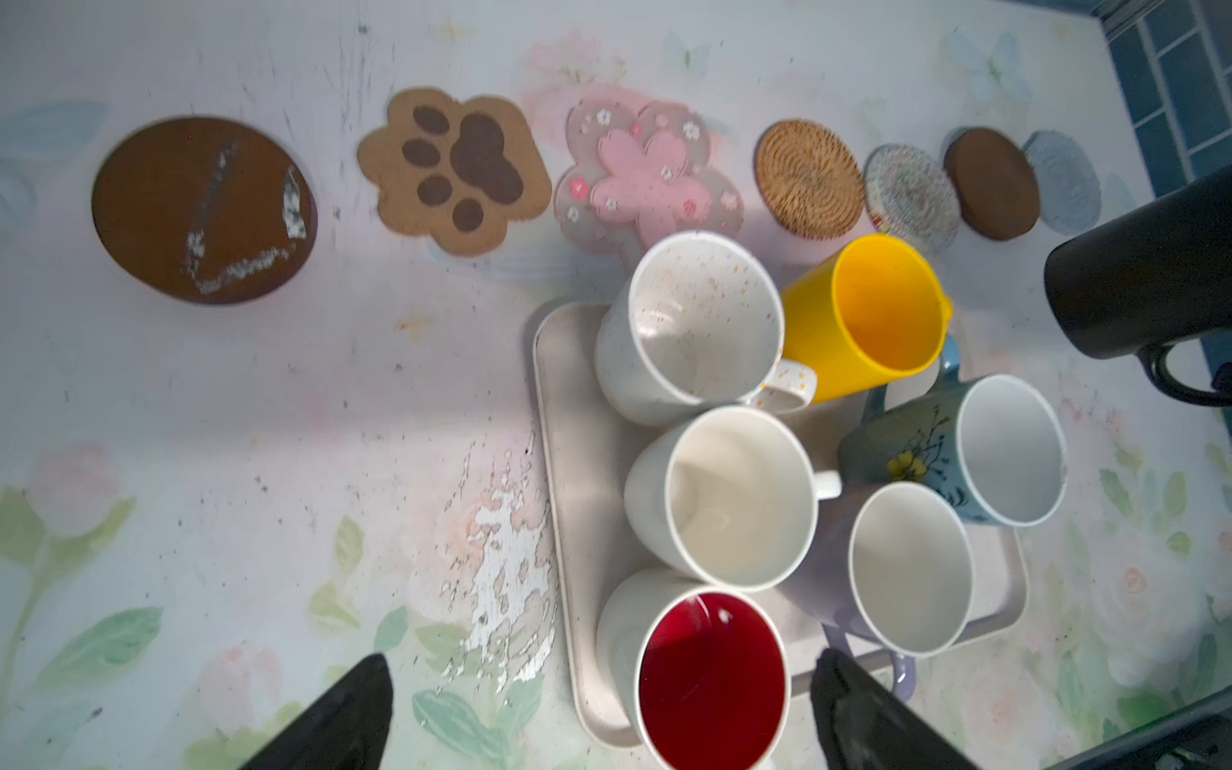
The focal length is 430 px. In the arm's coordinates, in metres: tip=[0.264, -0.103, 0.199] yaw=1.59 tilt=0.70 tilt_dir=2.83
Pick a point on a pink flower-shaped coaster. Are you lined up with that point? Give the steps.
Pink flower-shaped coaster: at (643, 185)
Where the gripper would land if it went straight down: (526, 550)
Error right in the image ≈ 0.082 m
Error up in the image ≈ 0.253 m
Image right, in the arm's axes = (cos(yaw), sin(yaw)) = (cos(1.59), sin(1.59)) = (-0.019, 1.000)
Image up, in the arm's axes = (-sin(yaw), cos(yaw)) = (-1.000, -0.019)
Move = error right × image right + error up × image up = 0.082 × (-0.019, 1.000) + 0.253 × (-1.000, -0.019) = (-0.255, 0.077) m
Target = tip + move = (0.264, -0.103) + (-0.255, 0.077) = (0.009, -0.026) m
Length of the move = √((-0.255)² + 0.077²) = 0.266 m
Lined up (within 0.02 m)? 0.266 ≥ 0.02, so no
